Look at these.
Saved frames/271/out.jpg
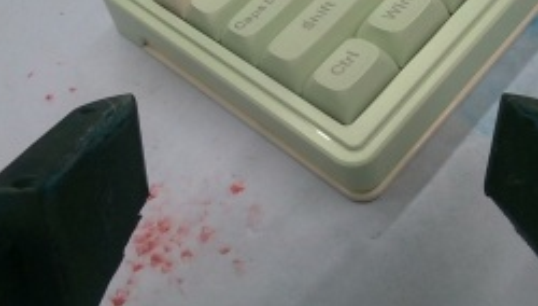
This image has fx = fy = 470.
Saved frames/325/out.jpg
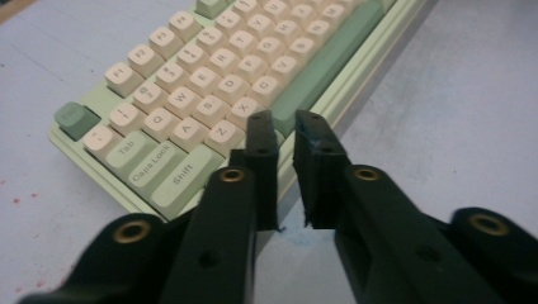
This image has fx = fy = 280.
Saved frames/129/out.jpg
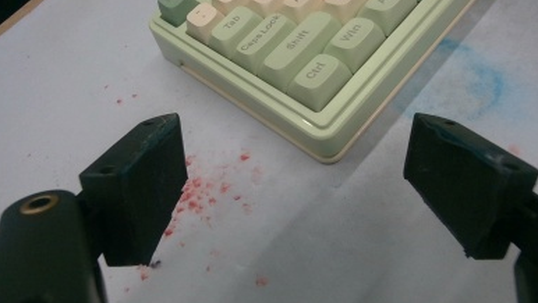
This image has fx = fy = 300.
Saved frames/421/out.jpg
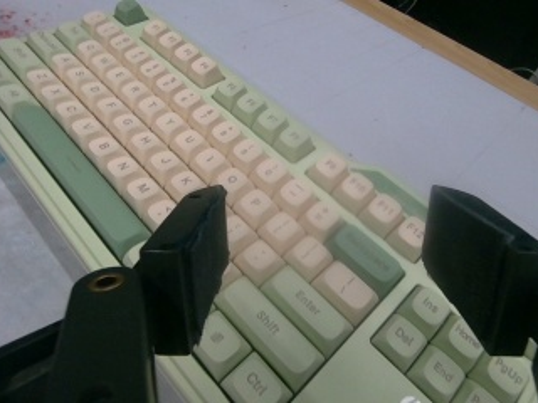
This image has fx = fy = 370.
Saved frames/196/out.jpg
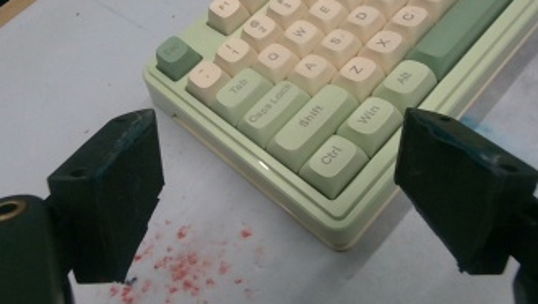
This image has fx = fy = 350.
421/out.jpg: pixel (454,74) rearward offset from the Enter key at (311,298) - 0.193 m.
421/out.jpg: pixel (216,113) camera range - 0.221 m.
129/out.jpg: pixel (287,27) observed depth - 0.141 m.
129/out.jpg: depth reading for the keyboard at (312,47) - 0.130 m.
